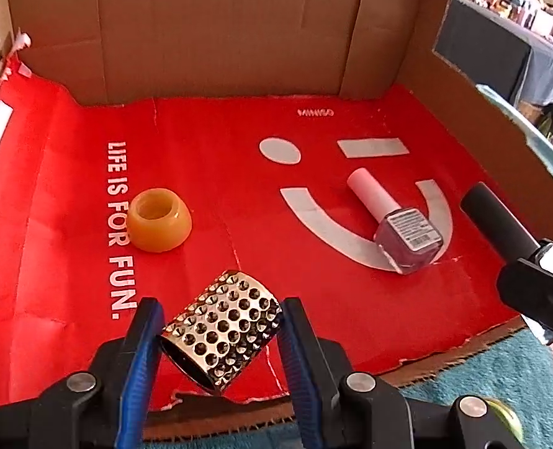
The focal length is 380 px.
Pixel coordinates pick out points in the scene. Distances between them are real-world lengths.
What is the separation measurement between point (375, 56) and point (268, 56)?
106 mm

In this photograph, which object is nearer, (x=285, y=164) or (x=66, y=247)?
(x=66, y=247)

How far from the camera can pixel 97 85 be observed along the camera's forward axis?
27.0cm

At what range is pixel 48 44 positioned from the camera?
22.8 cm

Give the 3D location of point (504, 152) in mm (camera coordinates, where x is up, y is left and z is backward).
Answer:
(52, -178, -253)

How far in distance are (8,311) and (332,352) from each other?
14.1 cm

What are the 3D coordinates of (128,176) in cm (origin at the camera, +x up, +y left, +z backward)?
(3.2, 9.6, -23.6)

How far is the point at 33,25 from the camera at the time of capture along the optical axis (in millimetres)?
212

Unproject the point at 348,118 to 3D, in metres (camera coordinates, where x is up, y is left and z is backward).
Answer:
(0.096, -0.068, -0.339)

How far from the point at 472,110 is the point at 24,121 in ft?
1.111

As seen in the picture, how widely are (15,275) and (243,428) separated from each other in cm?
12.7

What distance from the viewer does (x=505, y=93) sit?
104.2cm

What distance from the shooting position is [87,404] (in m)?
0.068

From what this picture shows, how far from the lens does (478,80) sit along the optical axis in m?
1.138

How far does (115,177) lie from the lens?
9.18 inches

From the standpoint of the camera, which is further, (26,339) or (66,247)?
(66,247)

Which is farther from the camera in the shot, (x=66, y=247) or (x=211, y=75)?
(x=211, y=75)

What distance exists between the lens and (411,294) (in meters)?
0.216

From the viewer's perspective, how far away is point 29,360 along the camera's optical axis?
0.133 m

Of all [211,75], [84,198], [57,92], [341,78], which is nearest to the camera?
[84,198]

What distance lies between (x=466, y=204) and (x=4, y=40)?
29.8 centimetres

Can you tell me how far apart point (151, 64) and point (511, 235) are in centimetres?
27.4

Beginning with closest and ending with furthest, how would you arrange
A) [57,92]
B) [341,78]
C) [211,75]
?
[57,92], [211,75], [341,78]
